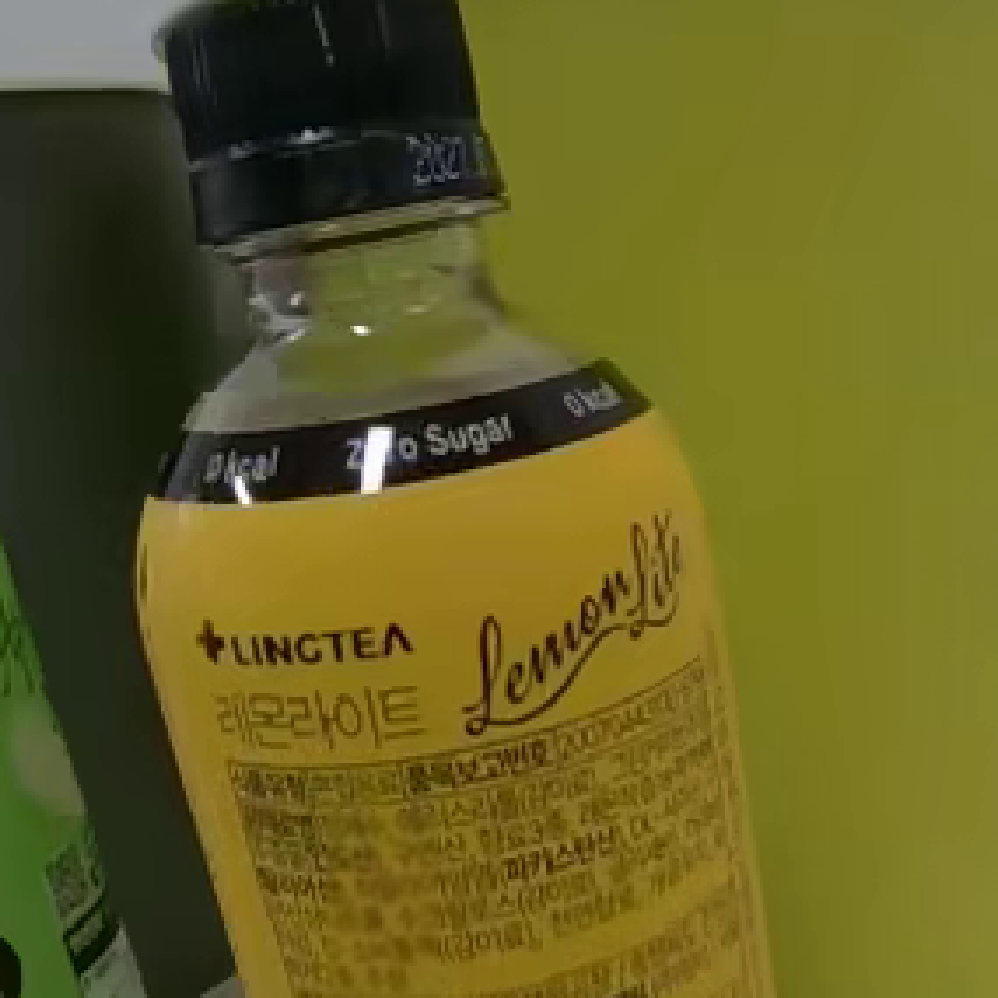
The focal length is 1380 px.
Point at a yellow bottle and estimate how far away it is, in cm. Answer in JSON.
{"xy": [484, 912], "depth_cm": 13.4}
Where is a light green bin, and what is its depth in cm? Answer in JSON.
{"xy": [887, 425], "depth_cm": 23.5}
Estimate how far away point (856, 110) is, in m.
0.210
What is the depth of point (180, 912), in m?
0.355
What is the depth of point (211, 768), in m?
0.138
